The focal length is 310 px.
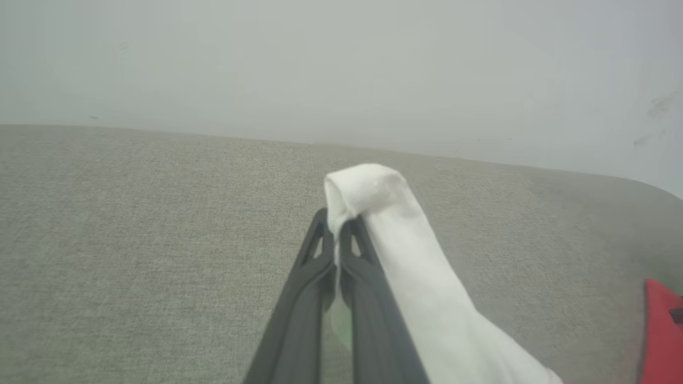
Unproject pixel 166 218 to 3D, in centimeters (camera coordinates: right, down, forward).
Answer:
(-12.9, 1.9, 22.9)

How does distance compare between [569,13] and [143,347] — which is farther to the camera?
[569,13]

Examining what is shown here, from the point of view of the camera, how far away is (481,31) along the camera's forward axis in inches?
19.10

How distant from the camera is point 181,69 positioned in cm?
46.3

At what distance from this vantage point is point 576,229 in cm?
31.2

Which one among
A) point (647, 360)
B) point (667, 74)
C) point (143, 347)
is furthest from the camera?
point (667, 74)

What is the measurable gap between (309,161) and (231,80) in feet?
0.79

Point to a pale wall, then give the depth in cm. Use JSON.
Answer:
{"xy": [354, 54], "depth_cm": 48.1}

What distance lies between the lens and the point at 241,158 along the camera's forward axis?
32.6 centimetres

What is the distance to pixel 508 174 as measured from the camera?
1.304 feet

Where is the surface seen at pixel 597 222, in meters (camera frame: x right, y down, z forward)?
(0.291, 0.034, 0.333)

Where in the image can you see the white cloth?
[422, 279]

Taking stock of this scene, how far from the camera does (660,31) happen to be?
1.723 ft

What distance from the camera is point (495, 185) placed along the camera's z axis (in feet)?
1.19

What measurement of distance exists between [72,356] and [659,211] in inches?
24.69

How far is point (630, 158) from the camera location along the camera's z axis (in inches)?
27.92

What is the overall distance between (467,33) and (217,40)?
15.14 inches

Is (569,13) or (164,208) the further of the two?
(569,13)

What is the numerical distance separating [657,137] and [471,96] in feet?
1.78
